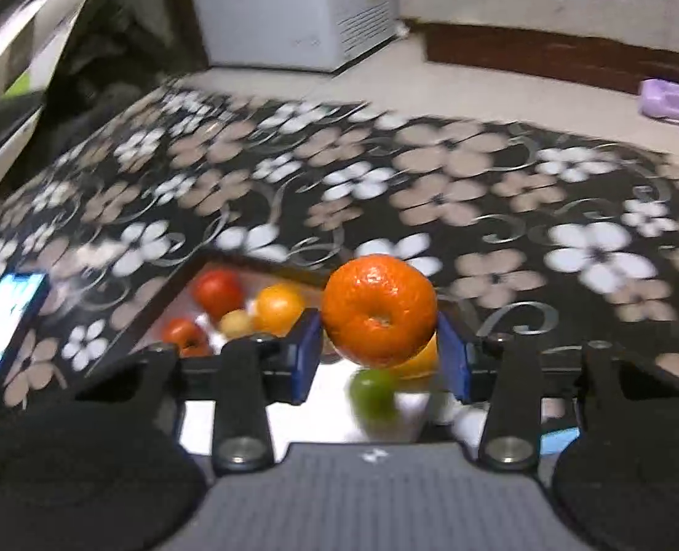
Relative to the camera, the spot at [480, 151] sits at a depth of 0.391m.
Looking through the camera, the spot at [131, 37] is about 1.101m away.
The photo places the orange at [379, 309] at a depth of 0.138m.
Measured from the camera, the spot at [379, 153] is 0.416m away.
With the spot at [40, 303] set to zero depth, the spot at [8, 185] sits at 0.549m.
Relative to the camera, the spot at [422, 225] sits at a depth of 0.335m.
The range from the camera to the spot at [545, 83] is 1.429m.
